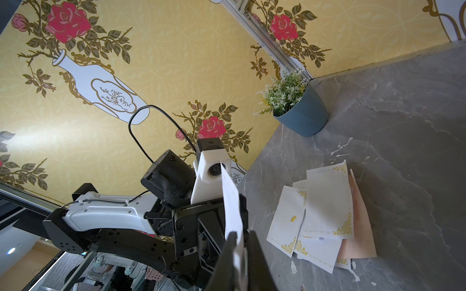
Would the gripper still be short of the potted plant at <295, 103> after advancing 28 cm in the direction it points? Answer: yes
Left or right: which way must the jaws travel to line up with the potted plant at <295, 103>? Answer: Should be right.
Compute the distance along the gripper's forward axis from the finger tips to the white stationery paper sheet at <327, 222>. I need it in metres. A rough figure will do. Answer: 0.16 m from the fingertips.
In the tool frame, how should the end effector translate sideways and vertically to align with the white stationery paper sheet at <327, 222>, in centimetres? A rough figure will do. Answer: Go 17 cm right and 17 cm down.
